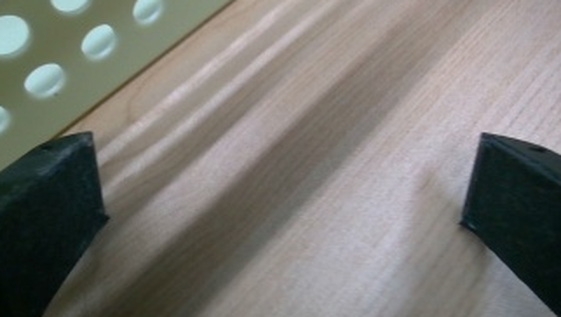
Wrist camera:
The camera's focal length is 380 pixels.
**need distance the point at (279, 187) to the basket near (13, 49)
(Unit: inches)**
2.6in.

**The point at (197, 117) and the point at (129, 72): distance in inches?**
0.9in.

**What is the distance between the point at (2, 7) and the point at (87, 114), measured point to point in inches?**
1.7in.

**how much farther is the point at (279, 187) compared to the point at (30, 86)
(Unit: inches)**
0.8in.

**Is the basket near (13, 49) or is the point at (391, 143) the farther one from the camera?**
The point at (391, 143).

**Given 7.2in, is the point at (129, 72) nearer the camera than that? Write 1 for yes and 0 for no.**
1

